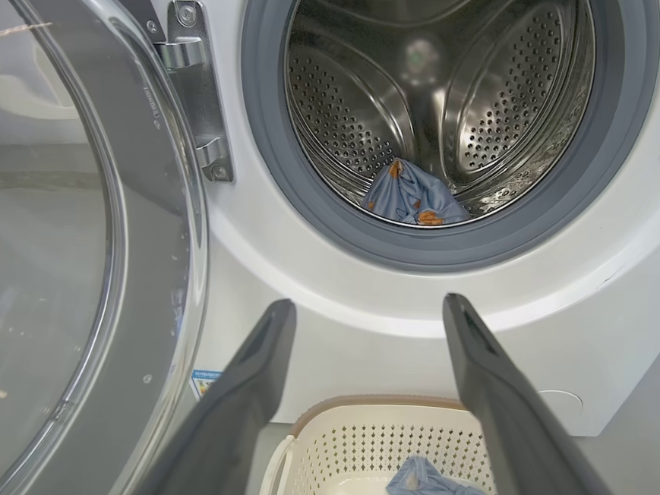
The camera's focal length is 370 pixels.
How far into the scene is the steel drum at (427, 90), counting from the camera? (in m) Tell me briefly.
About 0.567 m.
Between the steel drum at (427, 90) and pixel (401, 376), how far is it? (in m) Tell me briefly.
My estimate is 0.425 m.
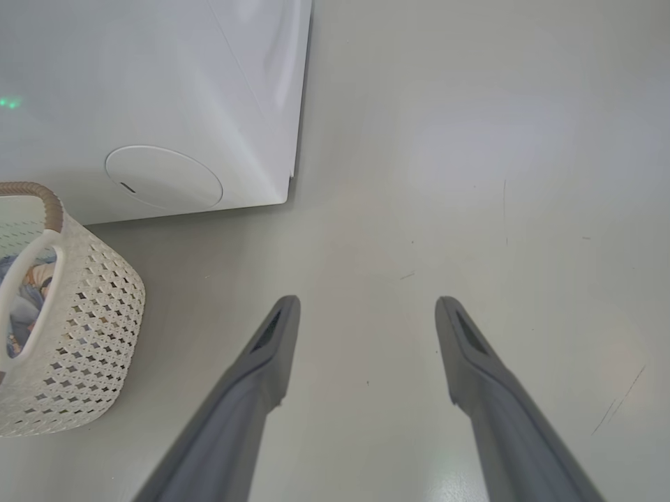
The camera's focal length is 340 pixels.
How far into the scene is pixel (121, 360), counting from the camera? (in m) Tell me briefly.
About 0.348 m.
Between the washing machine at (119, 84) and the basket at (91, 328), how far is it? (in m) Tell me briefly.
My estimate is 0.208 m.
